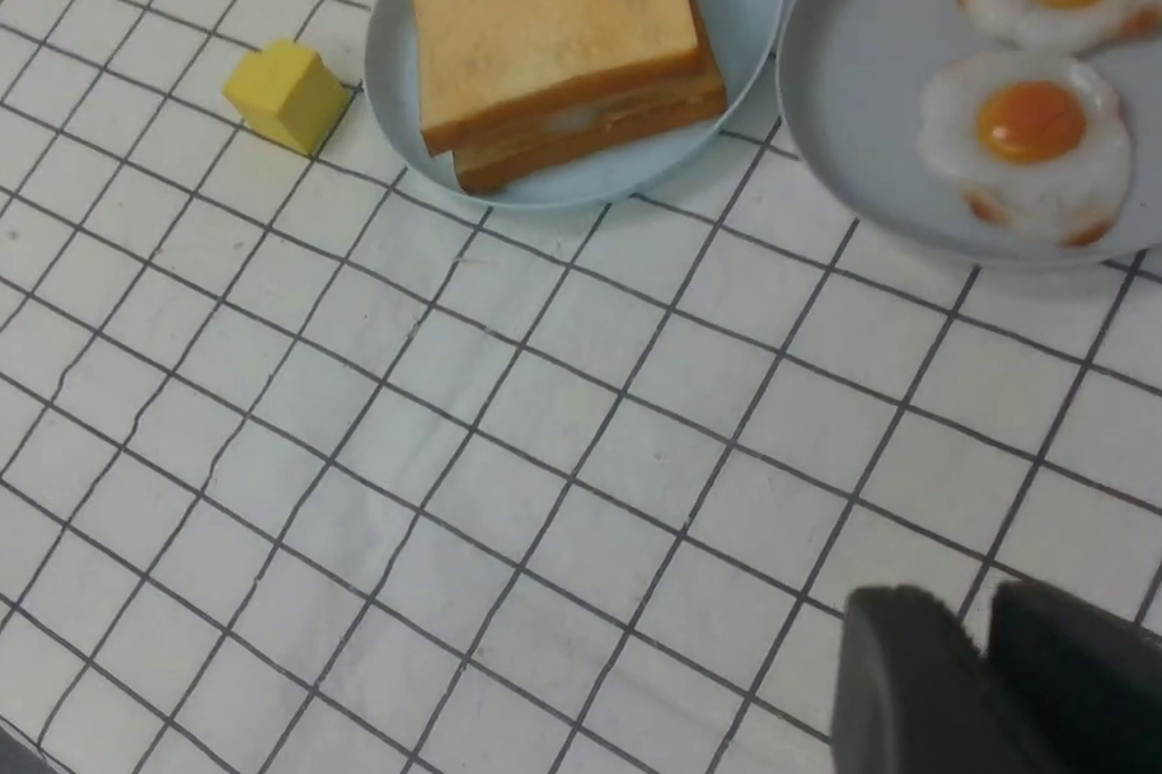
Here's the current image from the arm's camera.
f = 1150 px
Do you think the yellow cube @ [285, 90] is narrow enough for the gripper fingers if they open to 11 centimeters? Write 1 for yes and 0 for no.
1
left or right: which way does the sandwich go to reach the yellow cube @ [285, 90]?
left
